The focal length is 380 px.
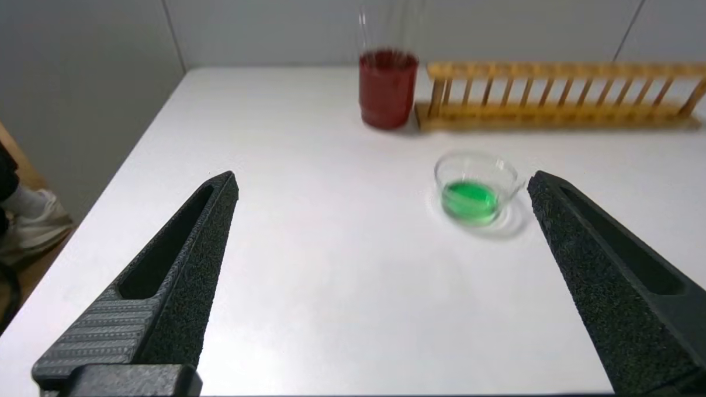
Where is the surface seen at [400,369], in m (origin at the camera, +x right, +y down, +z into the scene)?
(0.036, 0.129, 0.286)

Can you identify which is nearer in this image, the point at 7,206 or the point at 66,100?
the point at 66,100

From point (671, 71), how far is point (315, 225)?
495 mm

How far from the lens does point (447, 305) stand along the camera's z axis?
12.85 inches

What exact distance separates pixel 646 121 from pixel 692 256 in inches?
9.97

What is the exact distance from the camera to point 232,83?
63.2 centimetres

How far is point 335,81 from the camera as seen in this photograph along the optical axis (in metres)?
0.631

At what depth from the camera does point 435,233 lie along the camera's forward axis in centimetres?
38.6

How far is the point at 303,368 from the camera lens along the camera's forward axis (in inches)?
11.31

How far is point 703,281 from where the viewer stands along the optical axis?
0.340 metres

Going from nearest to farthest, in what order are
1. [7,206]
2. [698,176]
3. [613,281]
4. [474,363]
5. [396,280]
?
[613,281], [474,363], [396,280], [698,176], [7,206]

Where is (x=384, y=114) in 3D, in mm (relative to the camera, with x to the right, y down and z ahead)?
(43, -114, 510)

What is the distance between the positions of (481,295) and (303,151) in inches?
11.02

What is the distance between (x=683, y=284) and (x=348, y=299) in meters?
0.275

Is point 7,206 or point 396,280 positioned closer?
point 396,280

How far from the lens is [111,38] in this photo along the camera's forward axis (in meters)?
0.680

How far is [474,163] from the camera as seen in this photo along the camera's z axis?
466 mm

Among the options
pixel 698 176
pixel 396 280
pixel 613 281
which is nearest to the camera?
pixel 613 281

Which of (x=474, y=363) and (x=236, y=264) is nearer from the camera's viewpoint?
(x=474, y=363)

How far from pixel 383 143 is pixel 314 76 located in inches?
8.92

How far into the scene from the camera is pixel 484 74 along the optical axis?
1.550ft

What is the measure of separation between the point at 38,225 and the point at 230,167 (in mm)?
1050

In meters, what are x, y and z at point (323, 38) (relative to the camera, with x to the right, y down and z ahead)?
(-0.052, -0.285, 0.667)
